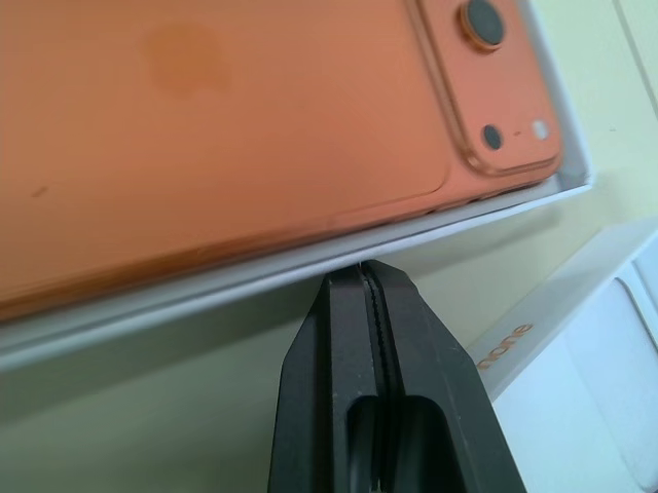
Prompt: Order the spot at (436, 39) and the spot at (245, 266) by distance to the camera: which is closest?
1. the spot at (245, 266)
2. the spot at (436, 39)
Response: 1

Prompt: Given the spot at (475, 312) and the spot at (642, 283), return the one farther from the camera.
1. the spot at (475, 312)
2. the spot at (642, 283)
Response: 2

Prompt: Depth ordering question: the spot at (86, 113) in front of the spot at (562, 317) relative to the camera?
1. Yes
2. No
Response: 1

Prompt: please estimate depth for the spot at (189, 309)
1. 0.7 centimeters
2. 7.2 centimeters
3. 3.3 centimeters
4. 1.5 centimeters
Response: 2

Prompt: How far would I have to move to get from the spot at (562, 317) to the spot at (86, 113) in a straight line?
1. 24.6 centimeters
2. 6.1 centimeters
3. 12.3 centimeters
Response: 3

